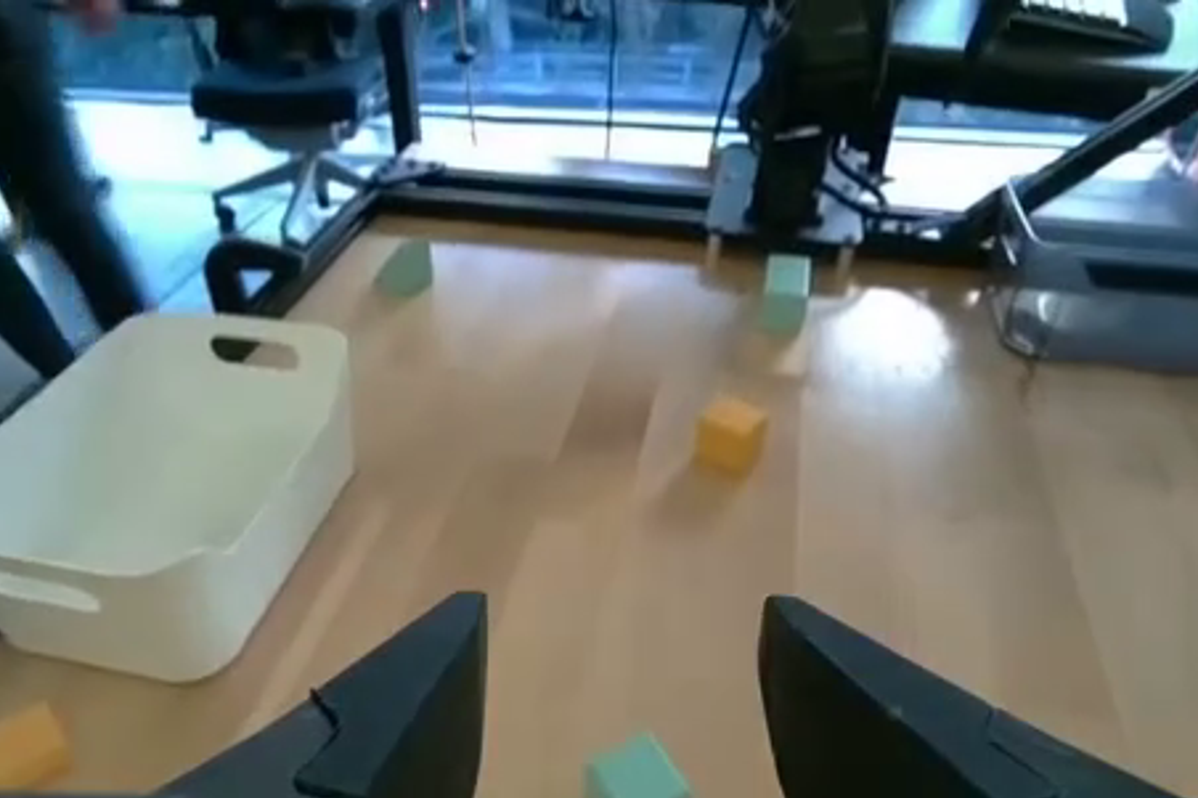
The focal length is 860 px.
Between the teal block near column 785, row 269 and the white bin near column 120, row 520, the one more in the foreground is the white bin.
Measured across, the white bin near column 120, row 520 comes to 9 inches.
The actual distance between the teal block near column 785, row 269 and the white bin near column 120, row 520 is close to 19 inches.
